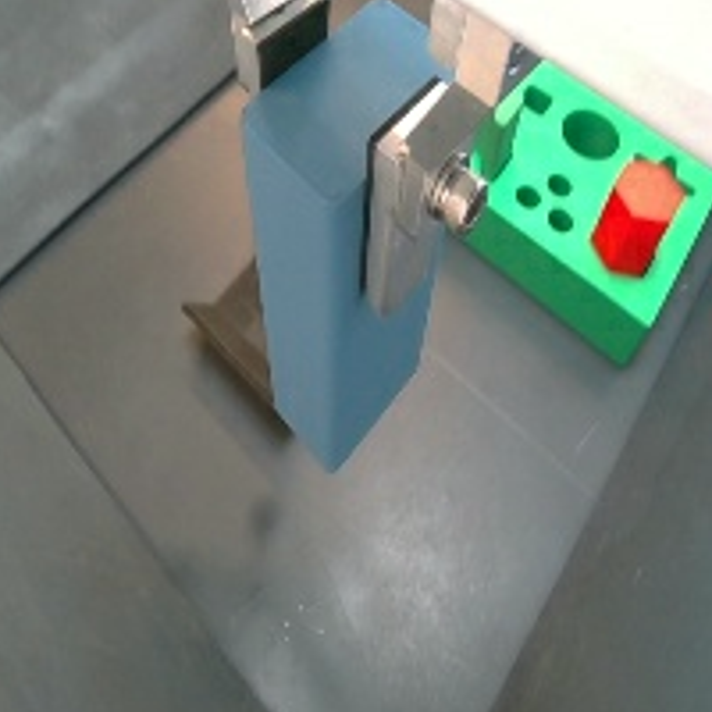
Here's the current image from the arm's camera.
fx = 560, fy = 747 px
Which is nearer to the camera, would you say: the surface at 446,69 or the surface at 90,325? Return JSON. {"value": "surface at 446,69"}
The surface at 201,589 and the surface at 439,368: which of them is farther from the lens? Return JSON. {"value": "surface at 439,368"}
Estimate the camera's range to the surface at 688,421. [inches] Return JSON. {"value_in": 17}
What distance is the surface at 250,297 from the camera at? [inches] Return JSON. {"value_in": 20}
